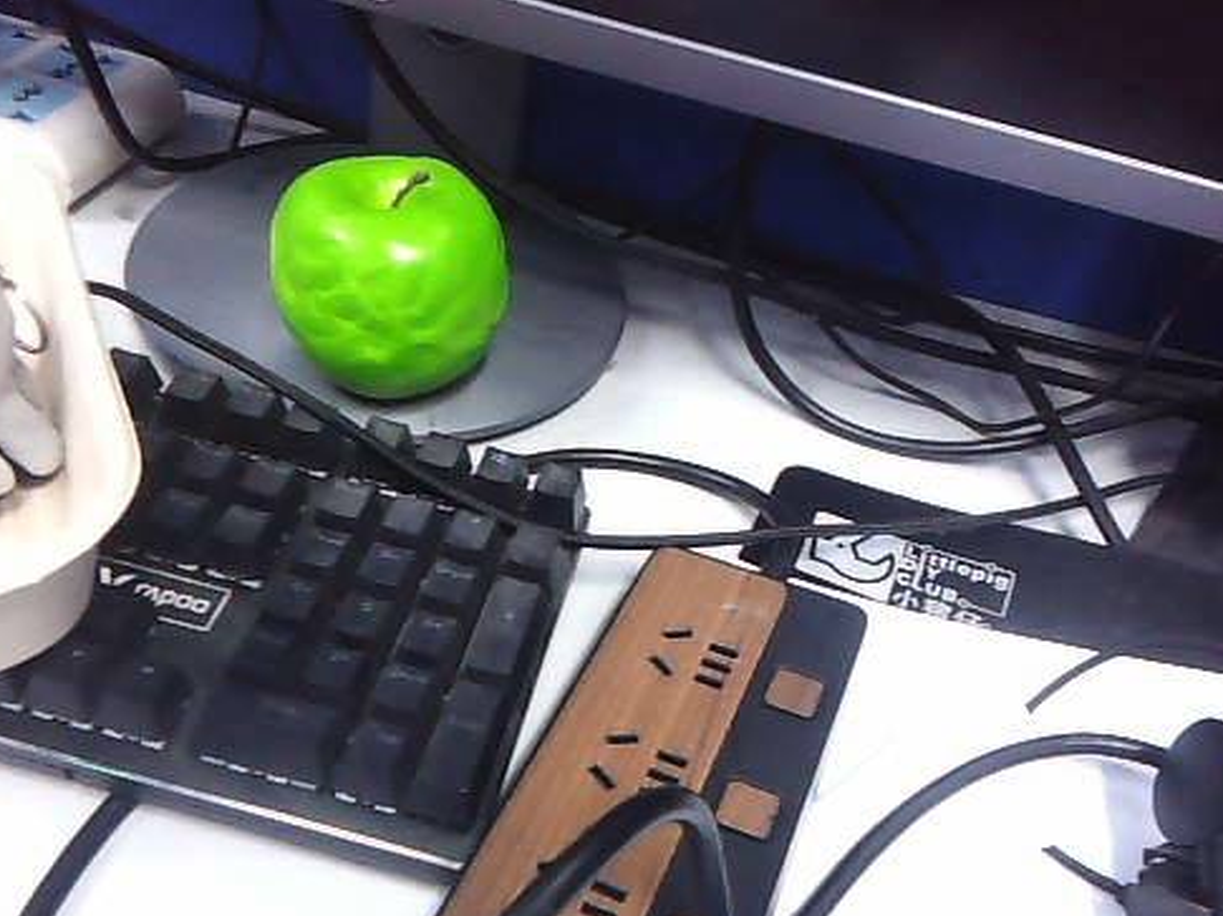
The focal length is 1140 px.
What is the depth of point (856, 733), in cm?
35.2
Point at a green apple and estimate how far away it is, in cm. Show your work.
Location: (389, 273)
Opposite edges: (389, 157), (389, 397)
Apparent span = 397 - 157 = 240 px
Actual span ≈ 8.0 cm
Distance = focal length × actual span / apparent span = 1140 × 8.0 / 240 = 38.0 cm
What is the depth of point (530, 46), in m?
0.352
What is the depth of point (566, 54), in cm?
35.1
